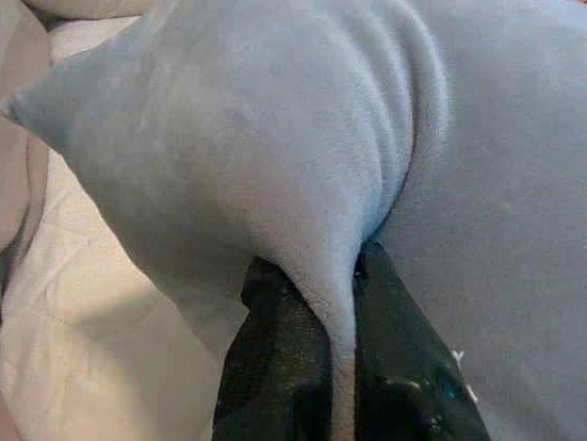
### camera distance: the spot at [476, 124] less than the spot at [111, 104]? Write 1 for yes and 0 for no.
1

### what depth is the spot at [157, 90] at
~4.8 inches

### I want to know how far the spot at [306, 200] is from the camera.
~3.0 inches

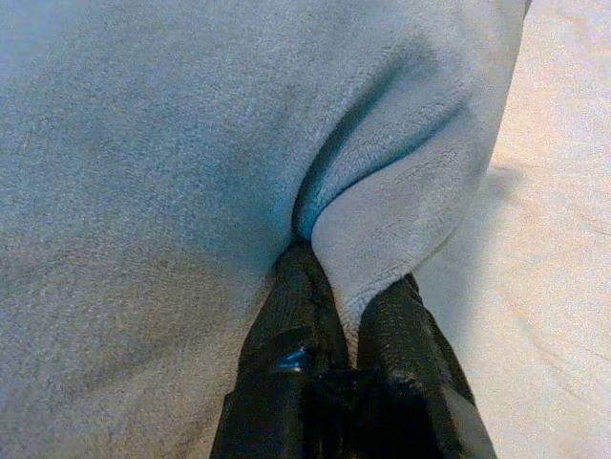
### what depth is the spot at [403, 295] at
~2.7 inches

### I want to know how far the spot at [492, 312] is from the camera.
~10.6 inches

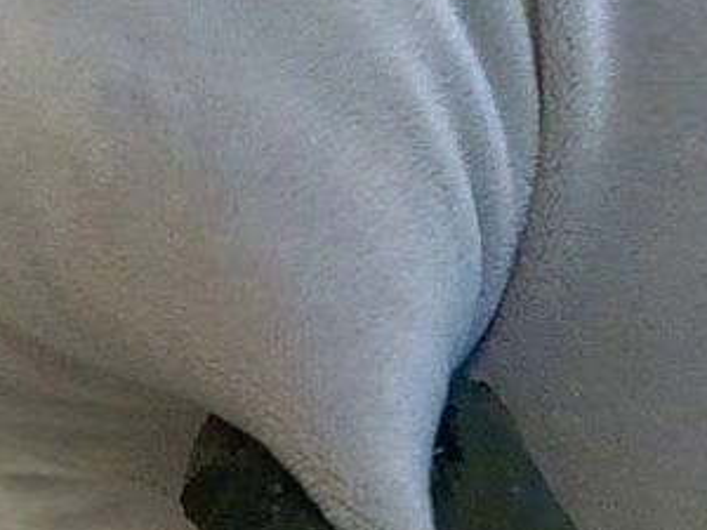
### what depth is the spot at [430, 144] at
~3.2 inches

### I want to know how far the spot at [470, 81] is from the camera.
~3.4 inches

